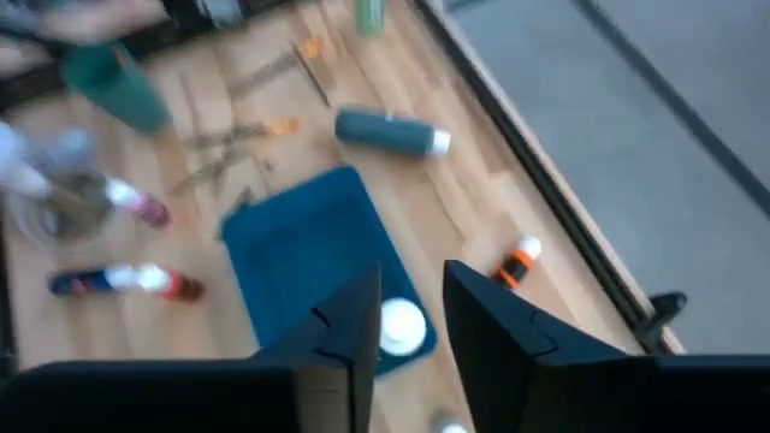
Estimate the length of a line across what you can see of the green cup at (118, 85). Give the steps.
True size ≈ 7.6 cm
Edges: (104, 108), (134, 62)
Size in the image = √((134 − 104)² + (108 − 62)²) = 55 px
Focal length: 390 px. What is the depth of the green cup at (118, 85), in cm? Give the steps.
Depth = focal length × true size ÷ size in the image = 390 × 7.6 ÷ 55 = 53.9 cm
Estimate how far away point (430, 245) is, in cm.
53.1
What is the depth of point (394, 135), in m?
0.551
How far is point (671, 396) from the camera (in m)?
0.036
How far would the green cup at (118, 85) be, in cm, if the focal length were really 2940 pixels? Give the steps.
Depth = focal length × true size ÷ size in the image = 2940 × 7.6 ÷ 55 = 406.3 cm
